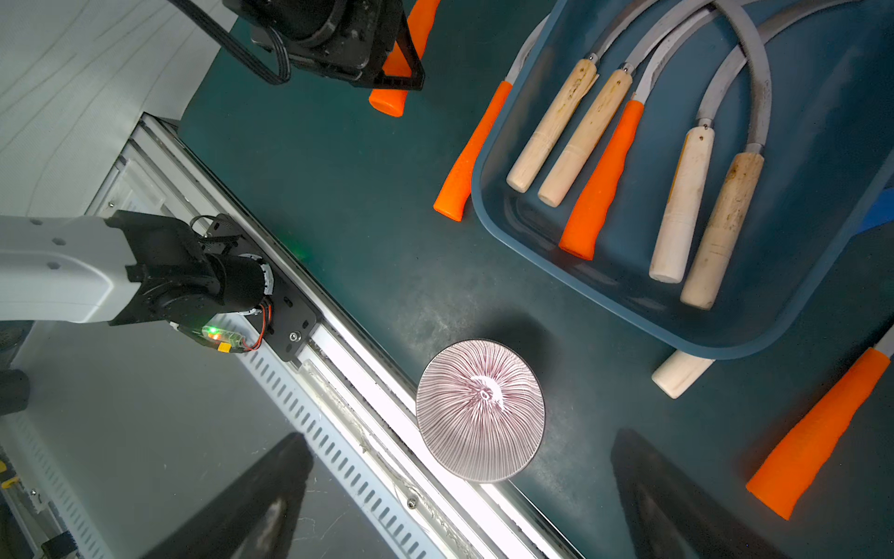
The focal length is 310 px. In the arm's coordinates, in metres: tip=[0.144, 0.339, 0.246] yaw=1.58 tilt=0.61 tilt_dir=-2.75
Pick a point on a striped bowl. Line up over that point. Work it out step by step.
Striped bowl: pixel (479, 412)
Spot straight below the gripper: (505, 358)
Error right in the picture ~ -0.028 m
Error up in the picture ~ -0.054 m
Picture right, in the arm's axes = (cos(yaw), sin(yaw)) = (cos(1.58), sin(1.58)) = (-0.009, 1.000)
Picture up, in the arm's axes = (-sin(yaw), cos(yaw)) = (-1.000, -0.009)
Move = error right * picture right + error up * picture up = -0.028 * (-0.009, 1.000) + (-0.054) * (-1.000, -0.009) = (0.054, -0.028) m
New position = tip + move = (0.144, 0.339) + (0.054, -0.028) = (0.198, 0.311) m
Distance to move = sqrt(0.054**2 + (-0.028)**2) = 0.061 m
Lined up to begin with (within 0.02 m)? 0.061 >= 0.02, so no
